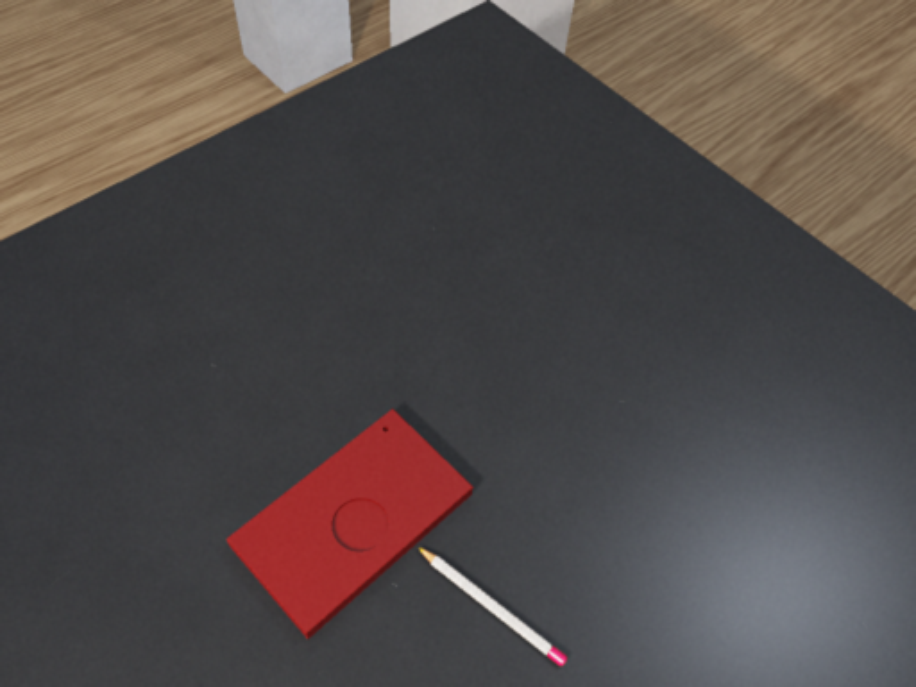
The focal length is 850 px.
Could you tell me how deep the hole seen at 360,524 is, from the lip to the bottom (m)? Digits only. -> 0.003
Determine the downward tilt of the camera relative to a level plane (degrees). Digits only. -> 56
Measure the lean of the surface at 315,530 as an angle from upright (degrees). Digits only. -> 90
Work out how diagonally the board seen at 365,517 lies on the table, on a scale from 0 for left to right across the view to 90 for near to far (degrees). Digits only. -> 44
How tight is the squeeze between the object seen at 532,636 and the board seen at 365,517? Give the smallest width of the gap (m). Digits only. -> 0.005
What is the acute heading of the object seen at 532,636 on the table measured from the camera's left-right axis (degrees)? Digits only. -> 38
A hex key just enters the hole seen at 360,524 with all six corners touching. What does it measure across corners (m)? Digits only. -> 0.041
